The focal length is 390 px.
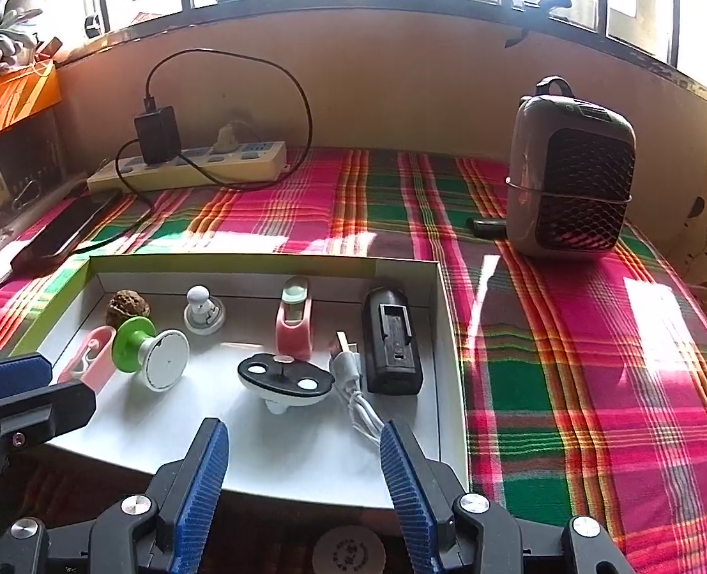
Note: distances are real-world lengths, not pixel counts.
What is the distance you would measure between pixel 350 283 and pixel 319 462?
11.2 centimetres

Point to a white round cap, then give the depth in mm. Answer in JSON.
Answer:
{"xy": [348, 559], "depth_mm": 115}

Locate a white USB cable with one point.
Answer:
(355, 386)

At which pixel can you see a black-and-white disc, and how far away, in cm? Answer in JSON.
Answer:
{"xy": [284, 378], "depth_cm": 17.7}

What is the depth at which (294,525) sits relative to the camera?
131 mm

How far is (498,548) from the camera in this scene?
6.0 cm

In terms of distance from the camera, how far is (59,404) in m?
0.105

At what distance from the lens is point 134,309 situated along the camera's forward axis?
21.0 cm

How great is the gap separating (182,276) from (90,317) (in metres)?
0.080

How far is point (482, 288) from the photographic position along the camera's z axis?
0.271m

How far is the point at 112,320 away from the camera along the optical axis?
0.679 ft

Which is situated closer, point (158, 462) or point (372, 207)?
point (158, 462)

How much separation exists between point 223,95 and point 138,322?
1.343ft

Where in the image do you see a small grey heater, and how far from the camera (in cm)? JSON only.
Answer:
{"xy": [568, 182], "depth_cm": 25.8}

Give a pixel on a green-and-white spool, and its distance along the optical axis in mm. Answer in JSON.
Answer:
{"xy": [151, 348], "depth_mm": 173}

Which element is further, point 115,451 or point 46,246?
point 46,246

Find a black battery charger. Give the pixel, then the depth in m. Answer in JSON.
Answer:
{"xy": [389, 336], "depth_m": 0.201}

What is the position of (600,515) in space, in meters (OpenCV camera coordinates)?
(0.126, 0.104, 0.139)

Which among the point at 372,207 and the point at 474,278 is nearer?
the point at 474,278

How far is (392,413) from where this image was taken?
18.7 cm

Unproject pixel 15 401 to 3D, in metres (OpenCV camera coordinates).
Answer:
(-0.109, 0.034, 0.088)

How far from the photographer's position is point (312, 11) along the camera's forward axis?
40.7cm

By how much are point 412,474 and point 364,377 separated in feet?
0.389
